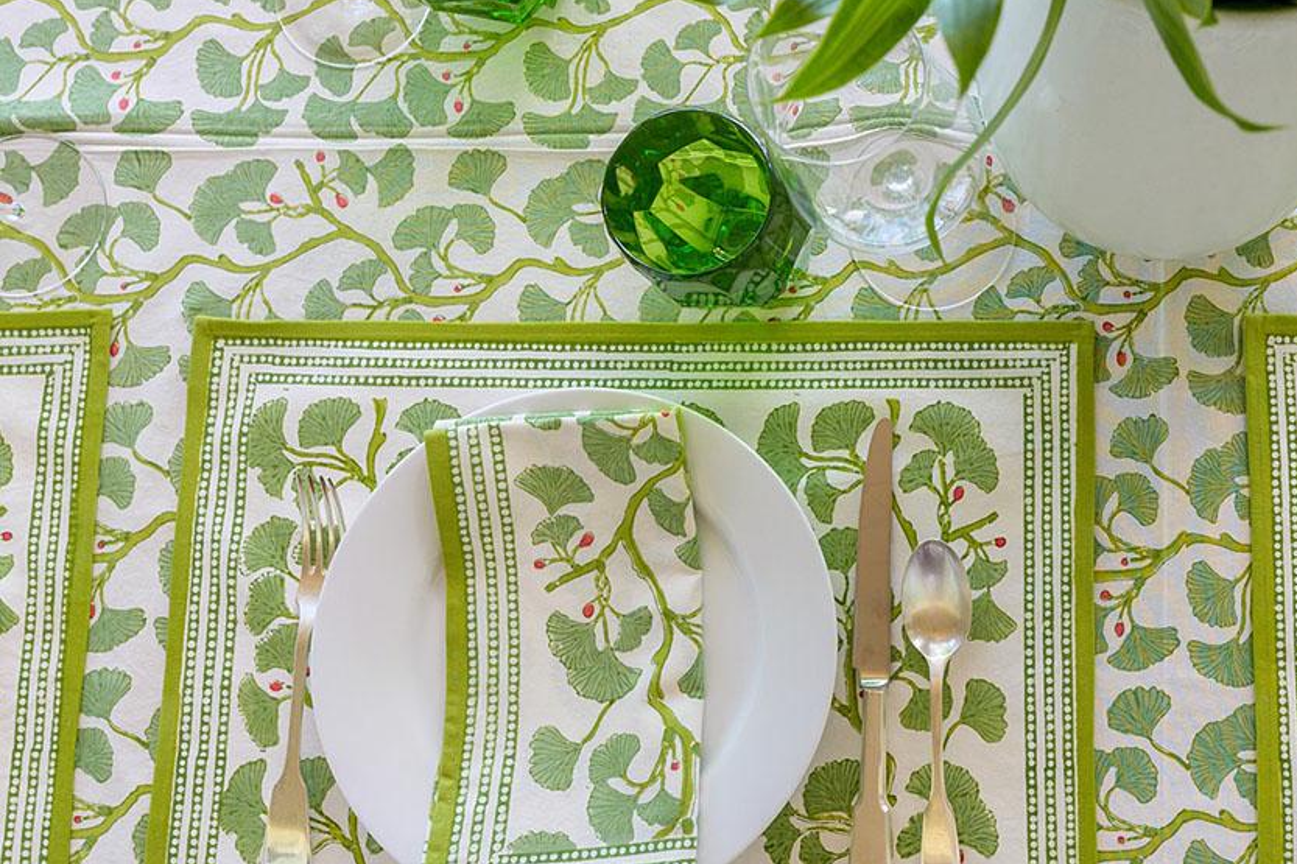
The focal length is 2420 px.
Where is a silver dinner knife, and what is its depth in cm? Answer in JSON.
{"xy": [872, 665], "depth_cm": 124.5}
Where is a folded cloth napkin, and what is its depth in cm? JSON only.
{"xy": [565, 674], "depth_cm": 124.6}
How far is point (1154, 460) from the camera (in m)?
1.28
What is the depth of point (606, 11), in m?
1.36
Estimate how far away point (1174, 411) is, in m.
1.29
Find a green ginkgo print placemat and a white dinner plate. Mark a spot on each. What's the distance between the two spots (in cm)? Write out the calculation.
Green ginkgo print placemat: at (813, 438), depth: about 130.0 cm
White dinner plate: at (740, 640), depth: about 125.6 cm
Difference in the image plane: about 10.9 cm
Depth difference = 130.0 - 125.6 = 4.4 cm
Distance = sqrt(difference in the image plane^2 + depth difference^2) = sqrt(10.9^2 + 4.4^2) = 11.8 cm
